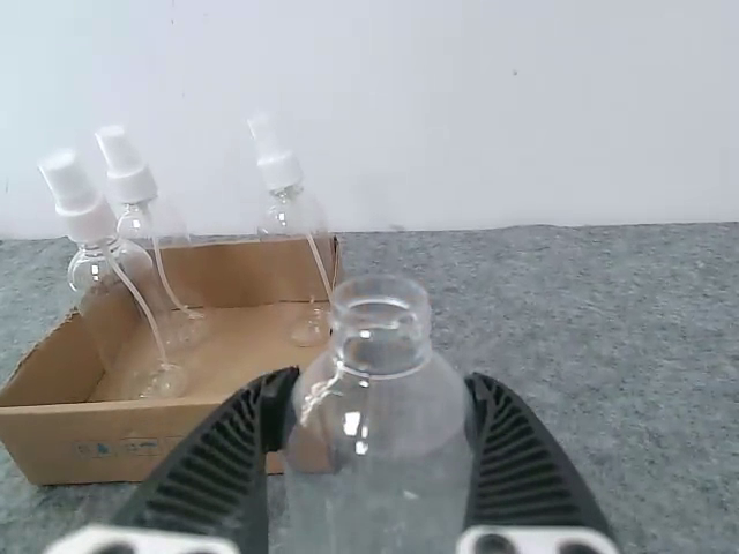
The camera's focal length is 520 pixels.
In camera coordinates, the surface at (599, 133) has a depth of 43 centimeters.
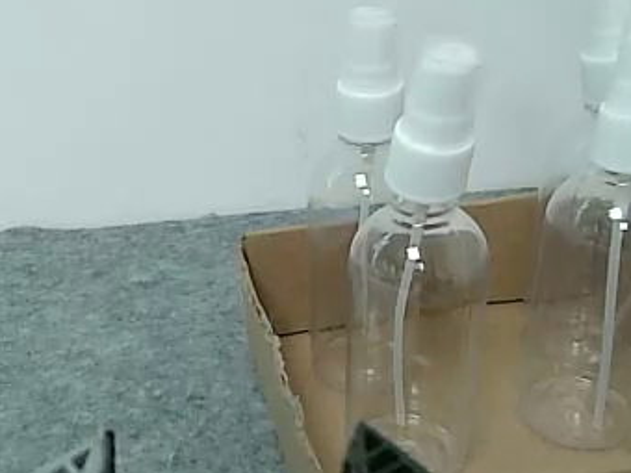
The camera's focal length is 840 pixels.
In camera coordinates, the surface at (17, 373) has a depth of 41 centimeters.
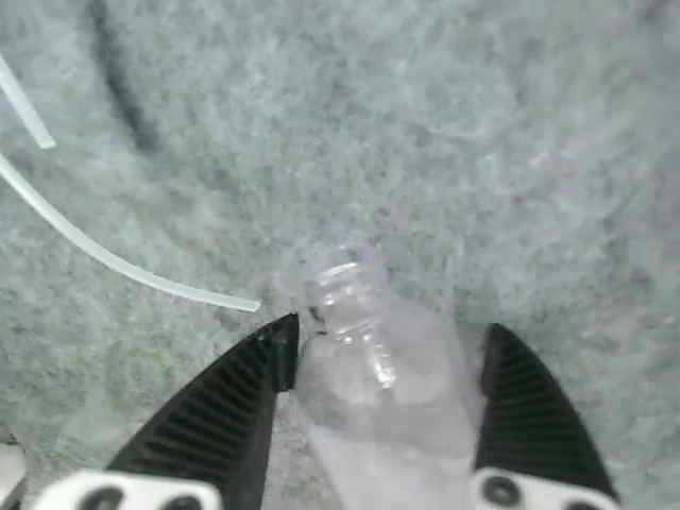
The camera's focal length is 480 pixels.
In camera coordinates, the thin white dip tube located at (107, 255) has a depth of 13 centimeters.
